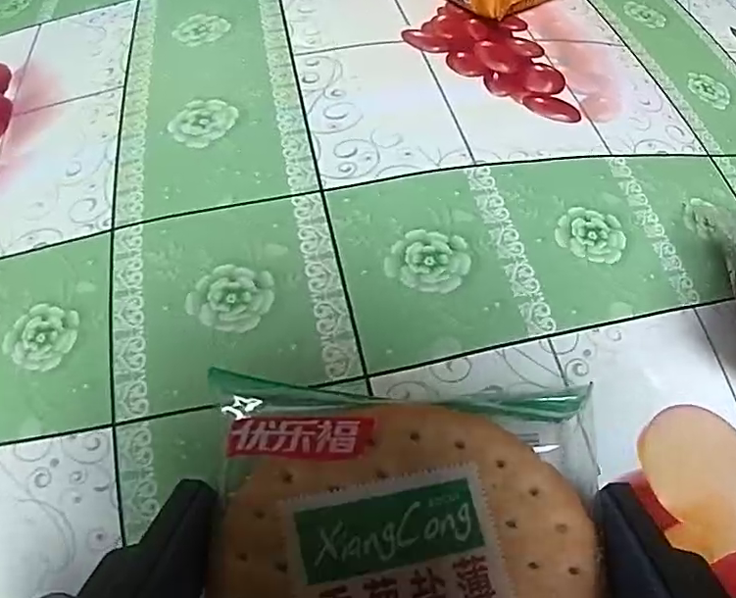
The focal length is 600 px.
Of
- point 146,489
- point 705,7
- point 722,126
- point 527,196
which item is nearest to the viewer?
point 146,489

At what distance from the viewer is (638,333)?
0.474 ft

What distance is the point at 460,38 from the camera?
0.209m

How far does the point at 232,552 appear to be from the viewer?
0.098 m

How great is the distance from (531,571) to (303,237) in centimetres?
9.9

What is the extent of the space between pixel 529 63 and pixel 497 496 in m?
0.163

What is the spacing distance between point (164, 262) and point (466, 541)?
0.333 ft

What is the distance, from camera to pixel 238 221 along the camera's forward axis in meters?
0.158

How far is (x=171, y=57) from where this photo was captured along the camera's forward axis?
19.8 cm

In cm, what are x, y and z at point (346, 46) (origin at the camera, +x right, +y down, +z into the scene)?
(-0.8, -9.0, 20.2)

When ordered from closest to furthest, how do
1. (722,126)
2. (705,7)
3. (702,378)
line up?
(702,378), (722,126), (705,7)

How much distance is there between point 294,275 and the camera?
14.9 centimetres

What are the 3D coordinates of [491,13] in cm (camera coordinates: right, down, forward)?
(4.5, -11.0, 20.9)

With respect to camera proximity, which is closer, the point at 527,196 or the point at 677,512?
the point at 677,512

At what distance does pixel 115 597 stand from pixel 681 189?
189 mm

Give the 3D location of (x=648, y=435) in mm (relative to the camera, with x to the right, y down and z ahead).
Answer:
(66, 32, 130)

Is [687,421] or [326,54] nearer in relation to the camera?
[687,421]

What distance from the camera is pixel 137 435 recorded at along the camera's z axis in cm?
12.5

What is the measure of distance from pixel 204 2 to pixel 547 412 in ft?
0.670

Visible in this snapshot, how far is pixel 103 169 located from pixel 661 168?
177 mm

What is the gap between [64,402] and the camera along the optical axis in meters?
0.128

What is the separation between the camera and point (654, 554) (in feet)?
0.268

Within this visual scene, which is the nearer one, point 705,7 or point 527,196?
point 527,196
